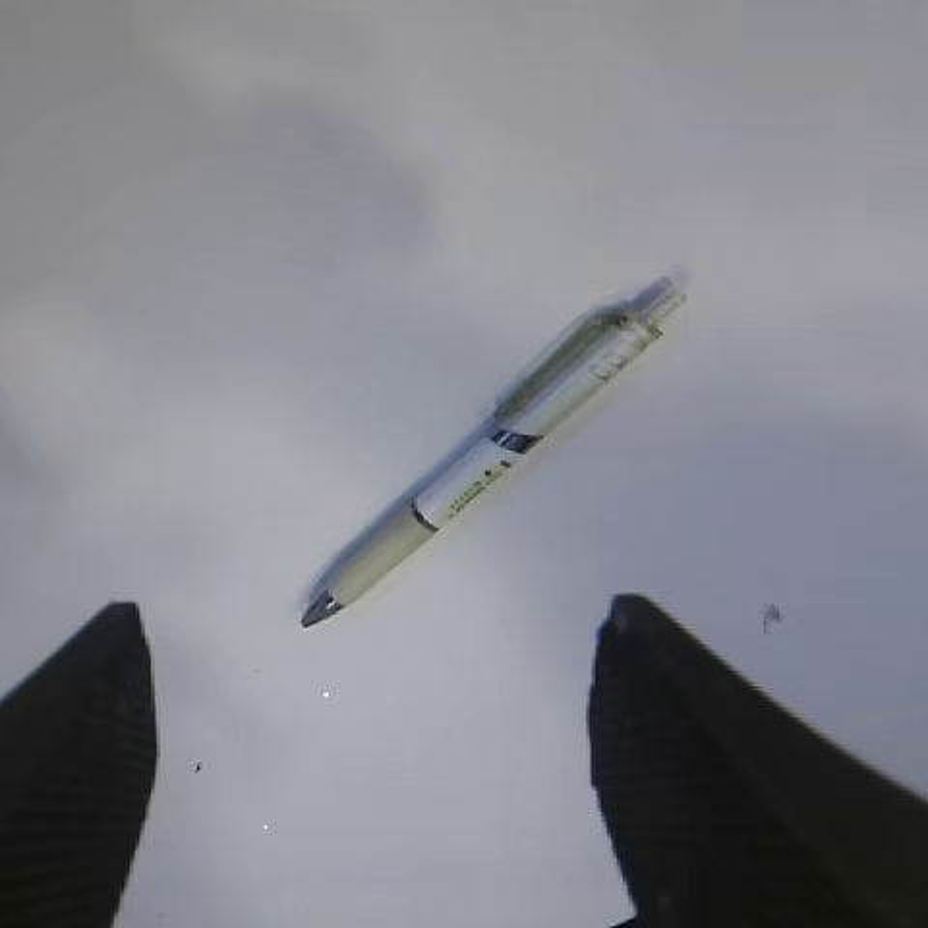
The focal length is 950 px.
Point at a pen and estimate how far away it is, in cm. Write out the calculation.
Pixel: (495, 449)
Edge pixels: (309, 627), (670, 277)
Apparent size = sqrt((670 - 309)^2 + (627 - 277)^2) = 503 px
Actual size: about 14.8 cm
Depth = focal length * actual size / apparent size = 950 * 14.8 / 503 = 28.0 cm
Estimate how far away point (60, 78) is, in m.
0.263
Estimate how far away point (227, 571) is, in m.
0.303
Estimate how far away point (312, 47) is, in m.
0.250
